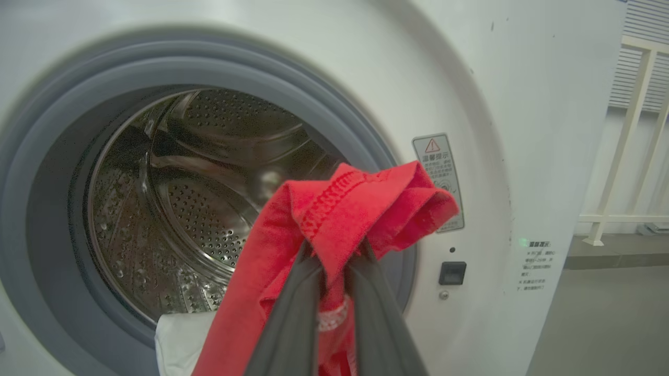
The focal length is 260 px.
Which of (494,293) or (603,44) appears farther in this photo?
(494,293)

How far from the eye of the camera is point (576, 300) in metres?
0.79

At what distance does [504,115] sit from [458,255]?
0.09 meters

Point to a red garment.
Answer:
(366, 209)

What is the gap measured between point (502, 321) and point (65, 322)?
328 mm

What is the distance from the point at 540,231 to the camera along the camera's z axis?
15.7cm

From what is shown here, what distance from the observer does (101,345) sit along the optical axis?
0.20 metres

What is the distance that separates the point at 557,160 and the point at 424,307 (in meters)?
0.13

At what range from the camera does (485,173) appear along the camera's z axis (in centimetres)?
15.3

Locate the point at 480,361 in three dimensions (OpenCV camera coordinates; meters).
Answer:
(0.110, 0.137, 0.187)

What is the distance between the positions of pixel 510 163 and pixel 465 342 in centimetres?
13.7

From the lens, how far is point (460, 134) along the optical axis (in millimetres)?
145

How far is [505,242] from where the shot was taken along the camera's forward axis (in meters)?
0.17

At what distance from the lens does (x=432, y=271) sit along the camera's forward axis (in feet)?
0.56

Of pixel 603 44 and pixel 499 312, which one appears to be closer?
pixel 603 44

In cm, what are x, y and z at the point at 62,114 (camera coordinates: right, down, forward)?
(-15.6, -3.8, 13.6)

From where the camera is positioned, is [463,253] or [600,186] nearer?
[463,253]

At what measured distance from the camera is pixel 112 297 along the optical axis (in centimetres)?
22.4
